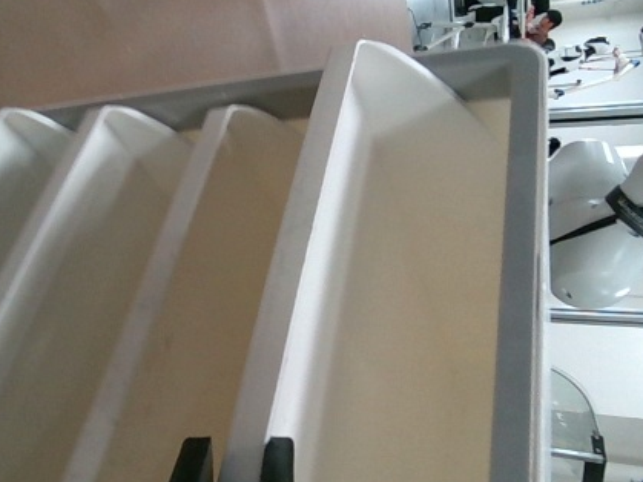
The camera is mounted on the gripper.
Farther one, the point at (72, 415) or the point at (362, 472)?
The point at (72, 415).
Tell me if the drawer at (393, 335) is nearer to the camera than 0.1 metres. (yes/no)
No.
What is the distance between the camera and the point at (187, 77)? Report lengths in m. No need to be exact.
0.52 metres.
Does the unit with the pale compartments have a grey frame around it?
Yes, a grey frame runs around the compartments.
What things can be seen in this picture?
There is a grey-framed unit with pale drawer-like compartments, a brown surface, black gripper fingertips, white rounded equipment, metal rails and a clear curved panel.
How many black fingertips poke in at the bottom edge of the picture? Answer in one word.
Two
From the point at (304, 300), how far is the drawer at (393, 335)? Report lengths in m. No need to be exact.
0.06 metres.
